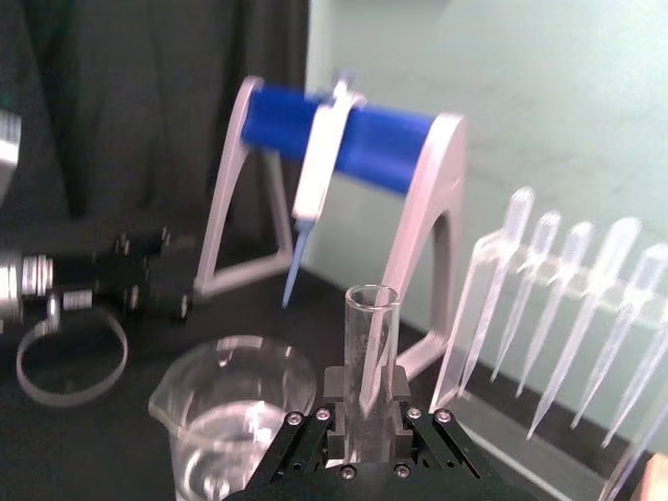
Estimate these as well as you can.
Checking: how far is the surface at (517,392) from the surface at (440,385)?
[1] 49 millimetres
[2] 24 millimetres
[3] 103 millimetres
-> 3
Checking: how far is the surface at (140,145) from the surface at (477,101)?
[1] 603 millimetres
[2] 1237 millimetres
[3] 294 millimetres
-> 1
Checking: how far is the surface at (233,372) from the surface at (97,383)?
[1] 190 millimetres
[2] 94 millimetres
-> 1
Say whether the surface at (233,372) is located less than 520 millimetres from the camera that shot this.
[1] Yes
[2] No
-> 1
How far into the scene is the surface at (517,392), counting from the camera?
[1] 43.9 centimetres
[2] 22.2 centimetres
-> 1
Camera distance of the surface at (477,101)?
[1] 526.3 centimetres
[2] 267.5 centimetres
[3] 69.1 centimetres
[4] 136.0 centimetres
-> 3
